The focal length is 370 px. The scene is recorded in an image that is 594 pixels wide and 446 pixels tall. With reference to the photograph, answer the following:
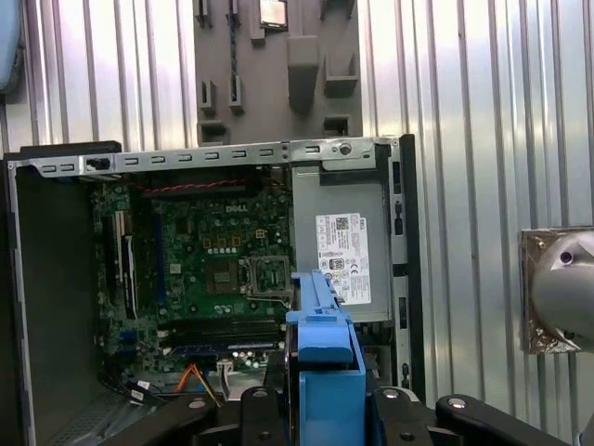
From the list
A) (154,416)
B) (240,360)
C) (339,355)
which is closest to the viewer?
(154,416)

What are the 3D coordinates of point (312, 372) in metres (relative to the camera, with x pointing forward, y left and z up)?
(0.122, -0.006, -0.048)

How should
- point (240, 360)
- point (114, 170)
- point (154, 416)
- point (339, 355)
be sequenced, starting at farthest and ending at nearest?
1. point (240, 360)
2. point (114, 170)
3. point (339, 355)
4. point (154, 416)

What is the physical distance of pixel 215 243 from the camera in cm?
45.5

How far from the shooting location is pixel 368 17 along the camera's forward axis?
1.543 feet

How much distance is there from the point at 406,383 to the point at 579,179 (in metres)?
0.371

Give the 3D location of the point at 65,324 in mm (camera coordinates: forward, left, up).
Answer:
(376, 238, -99)

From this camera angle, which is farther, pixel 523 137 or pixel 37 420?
pixel 523 137

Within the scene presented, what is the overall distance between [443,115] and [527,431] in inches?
17.35

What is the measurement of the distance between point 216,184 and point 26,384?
234 mm

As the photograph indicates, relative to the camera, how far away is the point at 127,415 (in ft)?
1.294

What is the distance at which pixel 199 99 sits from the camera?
1.459 feet

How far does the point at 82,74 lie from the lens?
471mm

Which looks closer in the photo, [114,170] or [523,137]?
[114,170]

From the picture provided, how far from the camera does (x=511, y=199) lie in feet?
1.541

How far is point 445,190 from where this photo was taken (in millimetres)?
471

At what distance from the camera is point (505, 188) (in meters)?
0.470

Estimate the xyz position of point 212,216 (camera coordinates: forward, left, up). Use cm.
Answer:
(45.5, 10.3, 1.4)

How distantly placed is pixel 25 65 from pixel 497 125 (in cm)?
61.3

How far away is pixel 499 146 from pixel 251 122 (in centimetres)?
32.0

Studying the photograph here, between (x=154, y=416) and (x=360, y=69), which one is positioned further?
(x=360, y=69)

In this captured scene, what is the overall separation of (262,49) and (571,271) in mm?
453

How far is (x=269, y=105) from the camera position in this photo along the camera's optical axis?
0.462m
